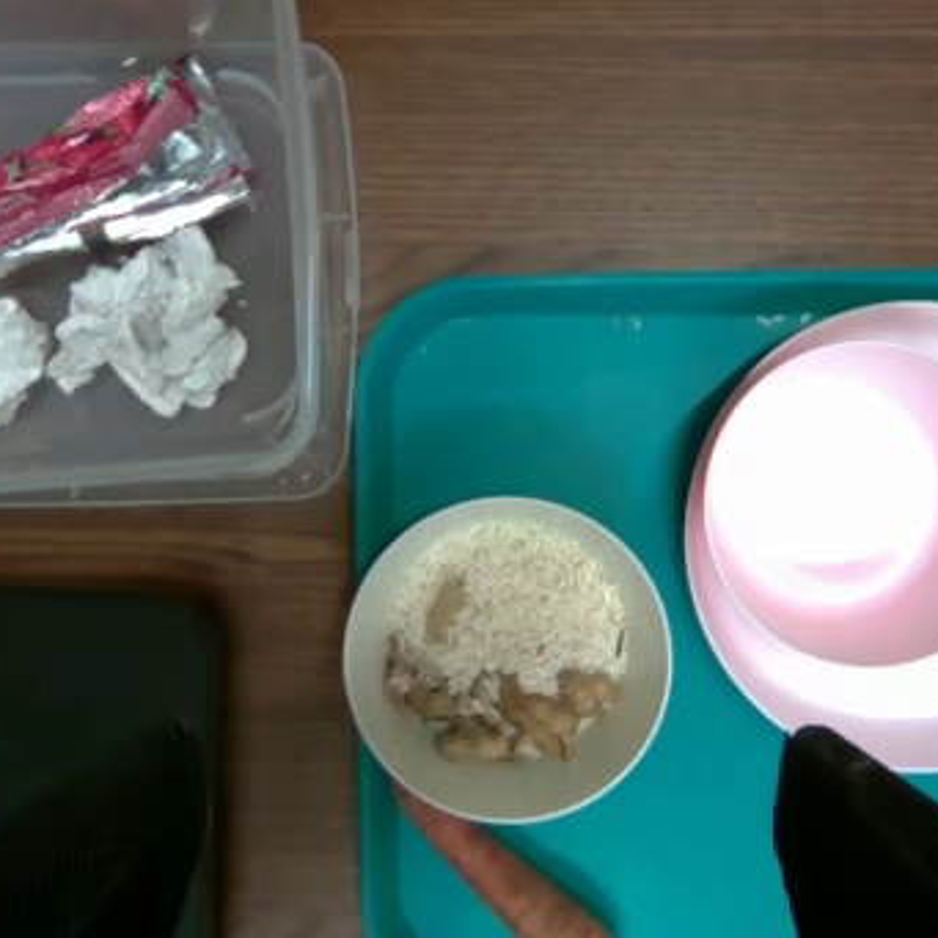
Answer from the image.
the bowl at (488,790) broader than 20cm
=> no
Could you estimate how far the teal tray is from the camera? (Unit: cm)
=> 37.3
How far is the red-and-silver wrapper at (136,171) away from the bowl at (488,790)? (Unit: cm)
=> 26.9
